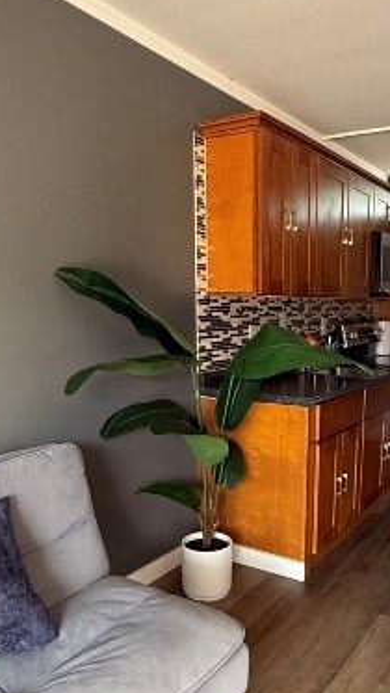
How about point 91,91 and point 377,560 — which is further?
point 377,560

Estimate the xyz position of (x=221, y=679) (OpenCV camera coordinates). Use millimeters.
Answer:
(78, 966, 1511)

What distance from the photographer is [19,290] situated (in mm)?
2171

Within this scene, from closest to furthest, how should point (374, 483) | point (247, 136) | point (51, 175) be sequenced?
1. point (51, 175)
2. point (247, 136)
3. point (374, 483)

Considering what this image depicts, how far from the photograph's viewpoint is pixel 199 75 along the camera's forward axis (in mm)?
2974

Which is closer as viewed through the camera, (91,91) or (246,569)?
(91,91)

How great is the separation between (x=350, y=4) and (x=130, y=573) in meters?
2.57

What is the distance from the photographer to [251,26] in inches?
99.1

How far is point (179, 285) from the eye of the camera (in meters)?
2.90

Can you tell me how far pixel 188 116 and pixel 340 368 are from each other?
1821mm

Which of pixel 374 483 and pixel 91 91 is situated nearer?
pixel 91 91

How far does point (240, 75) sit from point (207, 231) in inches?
31.6

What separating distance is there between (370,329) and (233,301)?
197cm

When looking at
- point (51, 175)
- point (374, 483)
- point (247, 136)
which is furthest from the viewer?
point (374, 483)

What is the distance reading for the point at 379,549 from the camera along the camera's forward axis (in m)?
3.10

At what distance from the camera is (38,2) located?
7.39ft

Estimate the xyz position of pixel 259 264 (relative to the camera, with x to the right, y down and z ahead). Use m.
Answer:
(0.34, -0.39, 2.93)

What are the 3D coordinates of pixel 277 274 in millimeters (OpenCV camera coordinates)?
(467, -369, 3121)

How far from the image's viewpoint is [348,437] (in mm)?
3050

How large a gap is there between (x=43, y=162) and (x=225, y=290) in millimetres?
1112

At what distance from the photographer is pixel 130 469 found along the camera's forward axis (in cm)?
266

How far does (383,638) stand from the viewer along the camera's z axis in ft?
7.28

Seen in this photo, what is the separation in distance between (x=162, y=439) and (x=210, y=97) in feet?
5.75
